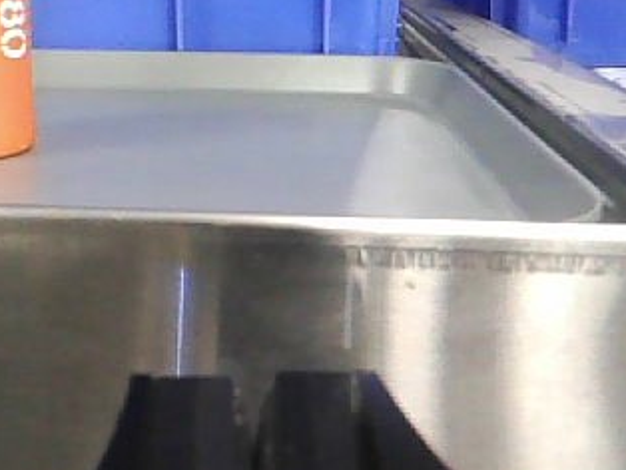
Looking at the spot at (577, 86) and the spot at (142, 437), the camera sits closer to the spot at (142, 437).
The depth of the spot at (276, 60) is 430 millimetres.
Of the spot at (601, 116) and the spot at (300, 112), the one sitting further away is the spot at (300, 112).
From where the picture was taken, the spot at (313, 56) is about 430 millimetres away.
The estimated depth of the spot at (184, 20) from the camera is 435 millimetres.
